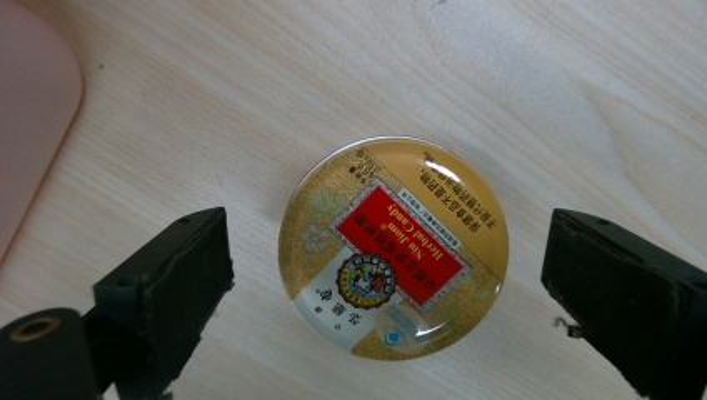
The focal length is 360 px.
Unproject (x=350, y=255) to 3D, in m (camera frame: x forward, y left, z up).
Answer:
(0.109, 0.001, -0.017)

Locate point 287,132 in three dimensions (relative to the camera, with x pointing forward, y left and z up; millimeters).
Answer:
(126, 23, 23)

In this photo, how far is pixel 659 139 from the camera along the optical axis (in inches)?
4.97

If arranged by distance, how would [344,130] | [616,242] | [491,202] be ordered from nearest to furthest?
1. [616,242]
2. [491,202]
3. [344,130]

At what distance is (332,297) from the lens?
4.37 inches

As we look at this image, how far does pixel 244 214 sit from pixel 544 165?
4.27 inches

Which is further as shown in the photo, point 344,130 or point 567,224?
point 344,130

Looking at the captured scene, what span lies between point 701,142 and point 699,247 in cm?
3.9

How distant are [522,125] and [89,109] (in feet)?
0.493

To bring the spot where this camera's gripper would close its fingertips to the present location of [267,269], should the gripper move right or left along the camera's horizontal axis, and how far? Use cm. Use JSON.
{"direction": "left", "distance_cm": 4.0}

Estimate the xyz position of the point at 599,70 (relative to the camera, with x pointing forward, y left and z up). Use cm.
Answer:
(12.3, -8.4, 4.4)

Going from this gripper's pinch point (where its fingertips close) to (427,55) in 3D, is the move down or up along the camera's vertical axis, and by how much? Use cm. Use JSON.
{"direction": "up", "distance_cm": 5.5}

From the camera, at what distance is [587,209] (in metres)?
0.130

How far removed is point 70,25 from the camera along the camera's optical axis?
120 millimetres

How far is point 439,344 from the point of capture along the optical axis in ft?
0.370

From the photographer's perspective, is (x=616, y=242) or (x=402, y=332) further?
(x=402, y=332)

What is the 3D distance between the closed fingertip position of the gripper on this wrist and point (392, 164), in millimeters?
19

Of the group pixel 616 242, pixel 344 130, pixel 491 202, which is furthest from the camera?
pixel 344 130

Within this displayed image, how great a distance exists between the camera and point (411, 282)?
0.360 ft

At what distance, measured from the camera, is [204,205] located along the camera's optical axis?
13.1cm

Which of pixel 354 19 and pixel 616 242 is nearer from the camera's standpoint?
pixel 616 242

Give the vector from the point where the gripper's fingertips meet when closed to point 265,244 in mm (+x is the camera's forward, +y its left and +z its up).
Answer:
(20, 41, -10)

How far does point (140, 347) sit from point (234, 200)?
0.073 meters

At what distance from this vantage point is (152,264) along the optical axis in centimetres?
6.6

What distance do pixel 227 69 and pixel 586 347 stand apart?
168 millimetres

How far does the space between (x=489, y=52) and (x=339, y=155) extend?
0.064m

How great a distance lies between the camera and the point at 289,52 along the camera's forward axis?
0.399ft
